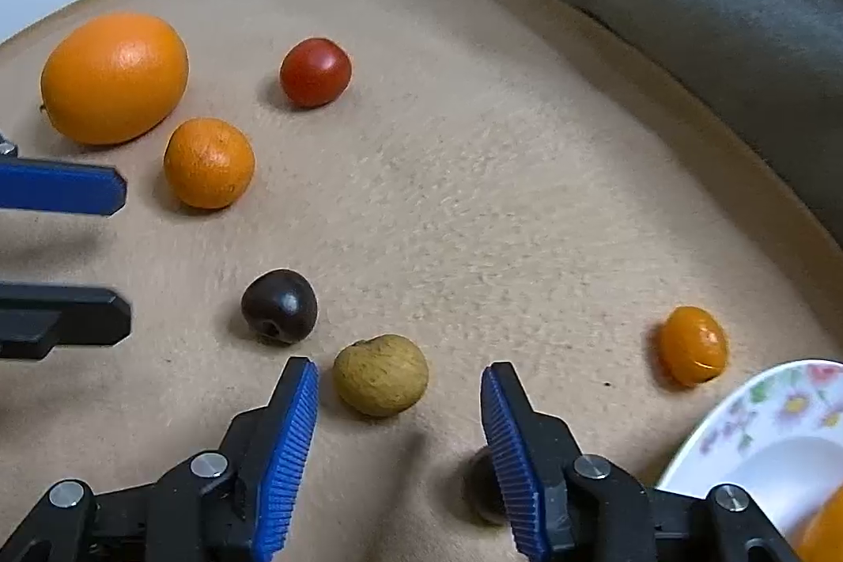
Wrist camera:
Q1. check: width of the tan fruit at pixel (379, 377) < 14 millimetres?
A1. no

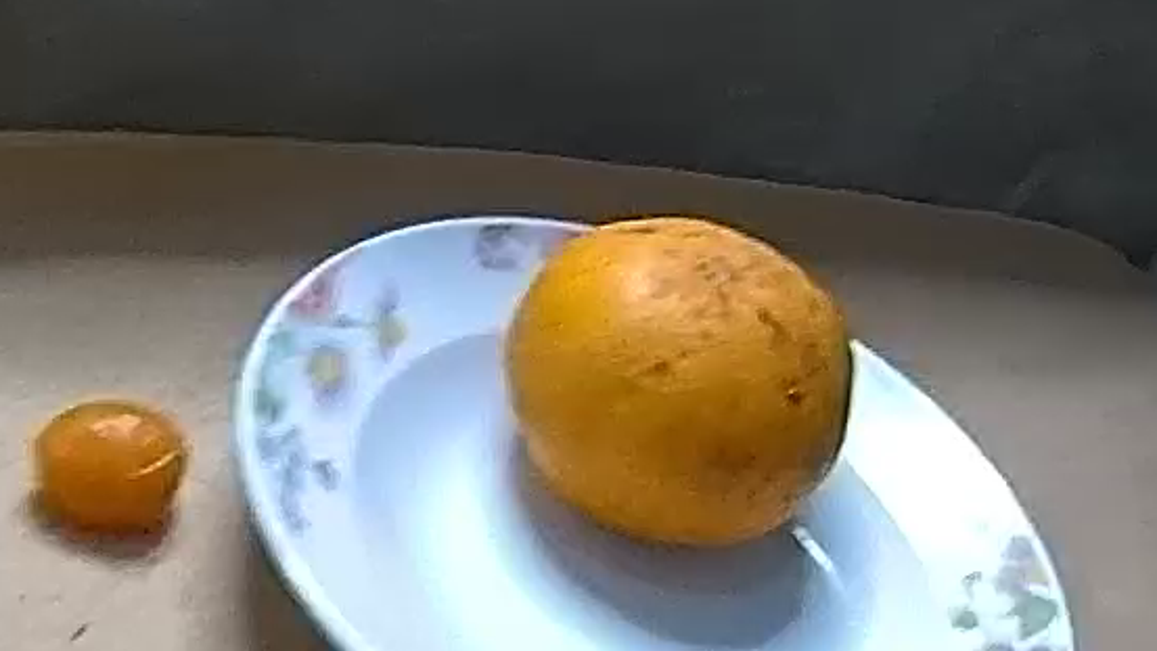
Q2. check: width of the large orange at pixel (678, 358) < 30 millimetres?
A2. no

